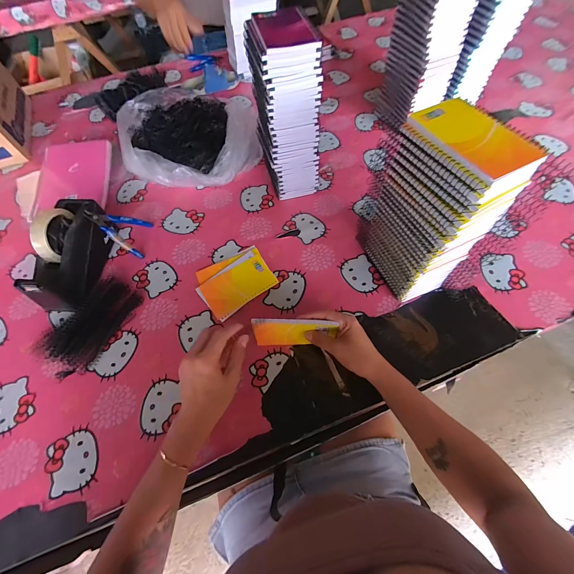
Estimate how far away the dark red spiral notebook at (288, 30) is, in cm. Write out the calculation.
Edge pixels: (245, 32), (310, 22)
Real size ≈ 10.1 cm
Size in pixels = sqrt((310 - 245)^2 + (32 - 22)^2) = 66 px
Focal length ≈ 280 px
Distance = focal length * real size / size in pixels = 280 * 10.1 / 66 = 42.8 cm
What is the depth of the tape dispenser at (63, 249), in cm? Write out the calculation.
Edge pixels: (81, 199), (47, 311)
Real size ≈ 21.9 cm
Size in pixels = sqrt((81 - 47)^2 + (311 - 199)^2) = 117 px
Distance = focal length * real size / size in pixels = 280 * 21.9 / 117 = 52.4 cm
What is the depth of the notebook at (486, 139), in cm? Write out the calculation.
Edge pixels: (412, 115), (545, 156)
Real size ≈ 15.6 cm
Size in pixels = sqrt((545 - 412)^2 + (156 - 115)^2) = 139 px
Distance = focal length * real size / size in pixels = 280 * 15.6 / 139 = 31.4 cm
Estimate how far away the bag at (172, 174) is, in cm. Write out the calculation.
Edge pixels: (118, 137), (258, 138)
Real size ≈ 34.8 cm
Size in pixels = sqrt((258 - 118)^2 + (138 - 137)^2) = 140 px
Distance = focal length * real size / size in pixels = 280 * 34.8 / 140 = 69.6 cm
